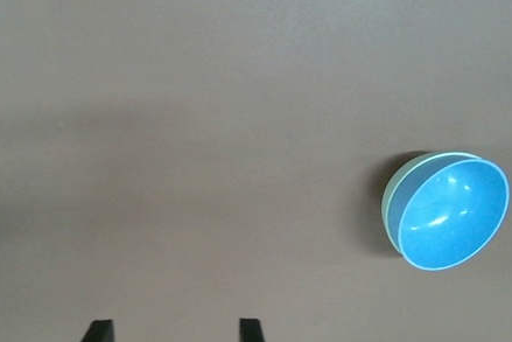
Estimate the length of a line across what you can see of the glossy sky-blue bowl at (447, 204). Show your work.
Real span ≈ 12.2 cm
Opposite edges: (409, 164), (482, 247)
Apparent span = √((482 - 409)² + (247 - 164)²) = 111 px
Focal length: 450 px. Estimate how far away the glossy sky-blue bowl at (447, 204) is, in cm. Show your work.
Depth = focal length × real span / apparent span = 450 × 12.2 / 111 = 49.5 cm
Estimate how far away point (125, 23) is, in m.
0.472
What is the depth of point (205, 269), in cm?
55.9
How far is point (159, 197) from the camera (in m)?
0.530
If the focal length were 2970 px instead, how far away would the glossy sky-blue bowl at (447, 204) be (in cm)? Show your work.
Depth = focal length × real span / apparent span = 2970 × 12.2 / 111 = 326.4 cm
